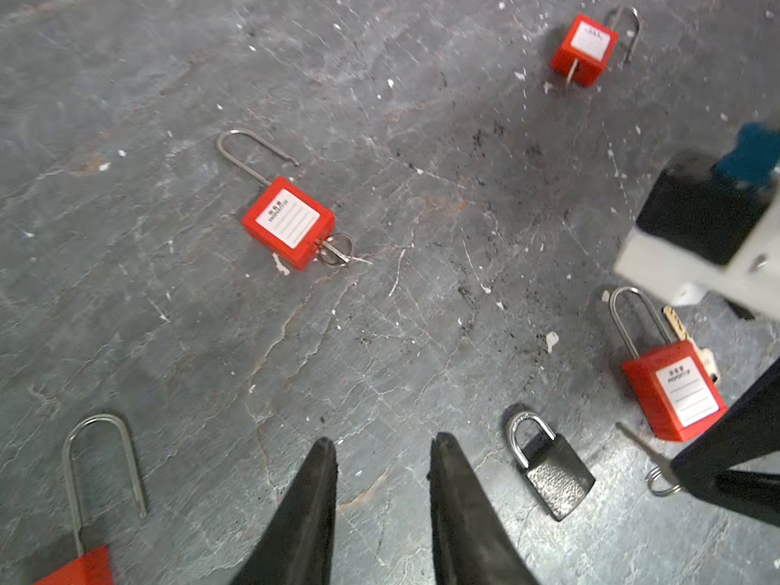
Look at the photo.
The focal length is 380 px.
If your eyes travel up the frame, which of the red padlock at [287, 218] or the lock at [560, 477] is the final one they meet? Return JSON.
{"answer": "the red padlock"}
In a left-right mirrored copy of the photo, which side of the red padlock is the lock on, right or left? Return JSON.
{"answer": "left"}
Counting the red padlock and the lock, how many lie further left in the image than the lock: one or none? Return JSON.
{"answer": "one"}
